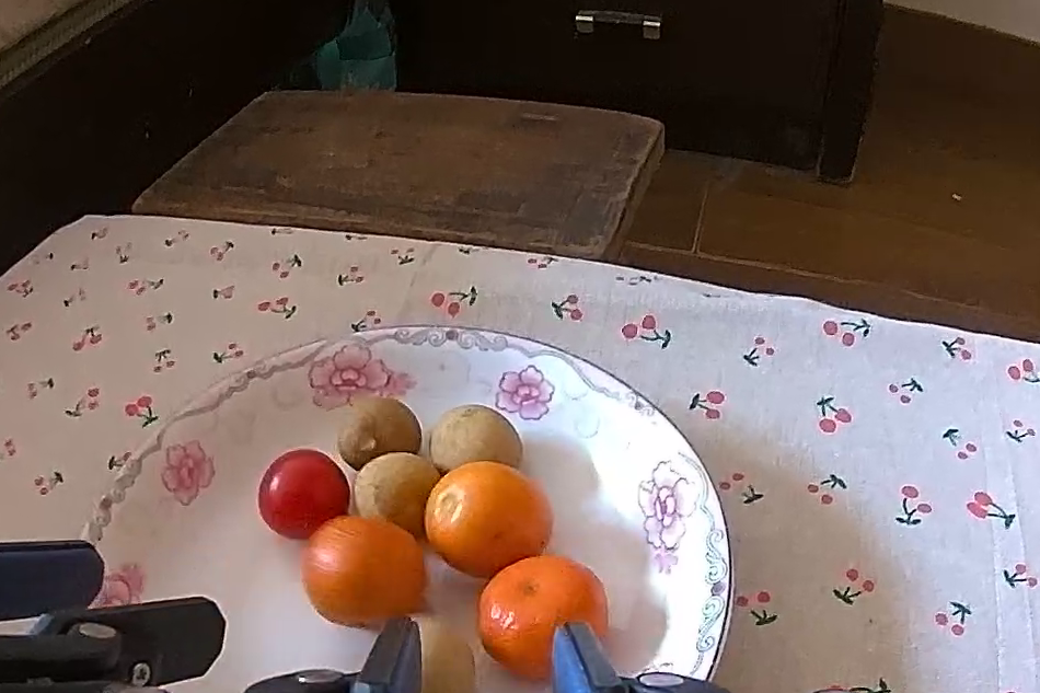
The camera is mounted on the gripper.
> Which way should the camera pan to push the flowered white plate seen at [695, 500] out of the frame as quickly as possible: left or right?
left
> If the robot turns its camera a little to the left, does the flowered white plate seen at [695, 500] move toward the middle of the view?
no
